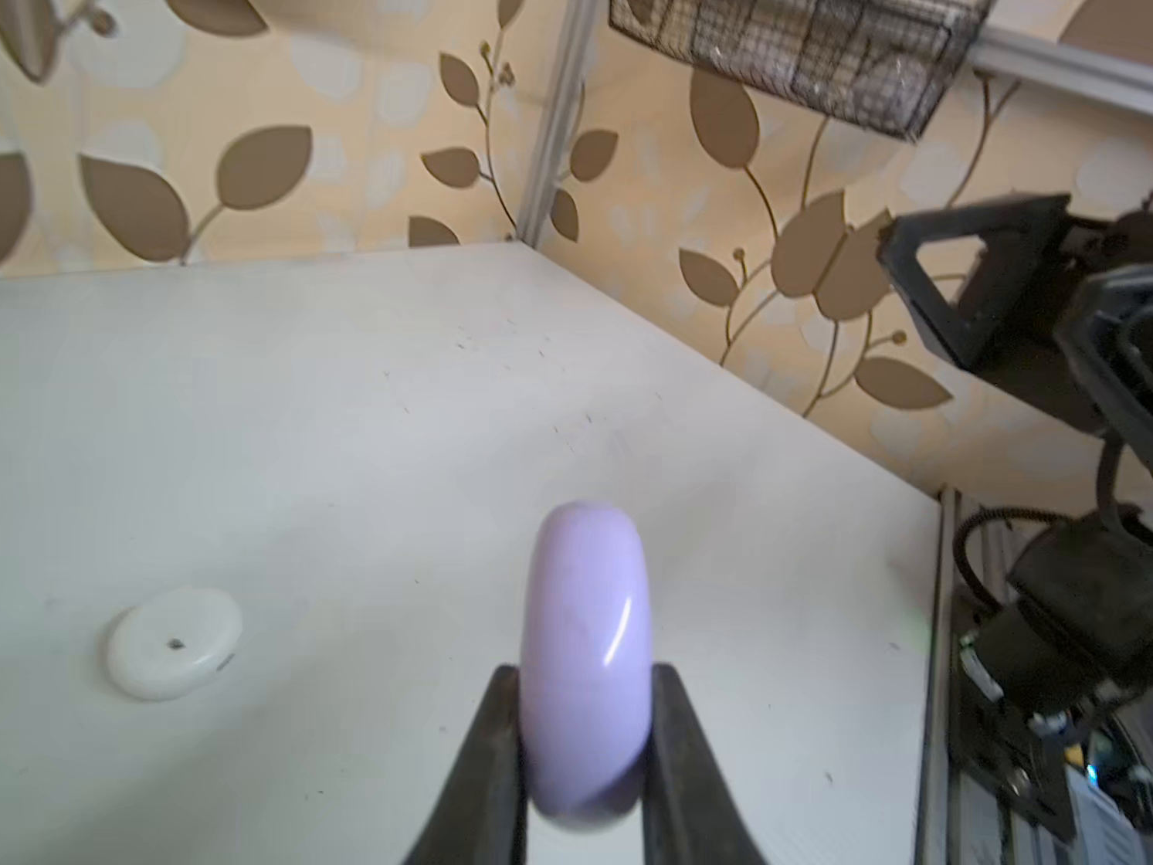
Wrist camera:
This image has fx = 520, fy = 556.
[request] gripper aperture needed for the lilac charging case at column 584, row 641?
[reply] 21 millimeters
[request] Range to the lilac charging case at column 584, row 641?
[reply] 82 millimeters
